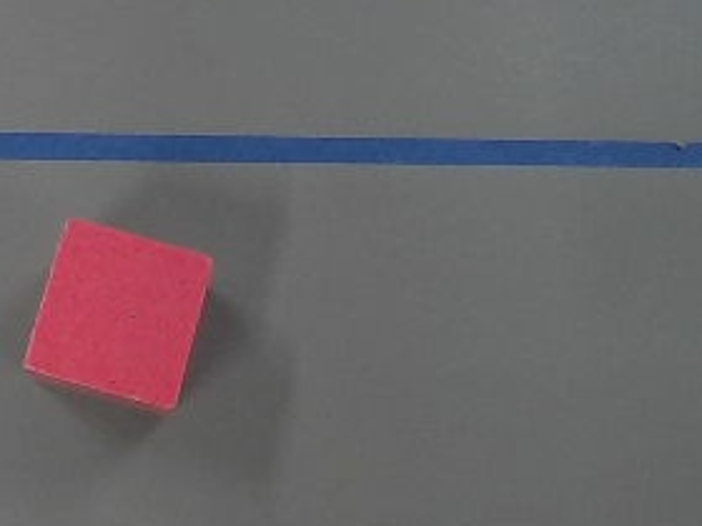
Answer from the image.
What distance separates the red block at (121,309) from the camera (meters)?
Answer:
about 0.368 m
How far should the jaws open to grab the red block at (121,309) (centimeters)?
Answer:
about 4.9 cm
